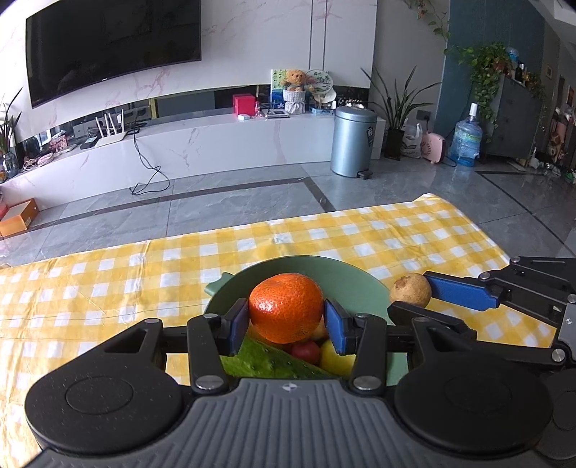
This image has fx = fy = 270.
<question>What's the camera's distance to the surface at (100, 266)?</question>
<answer>0.37 metres.</answer>
<question>Give the 3D distance separating the surface at (100, 266) and the surface at (467, 190).</question>
<answer>2.05 metres.</answer>
<question>how far apart the surface at (383, 189) and the surface at (489, 77)</question>
<answer>1.75 metres.</answer>
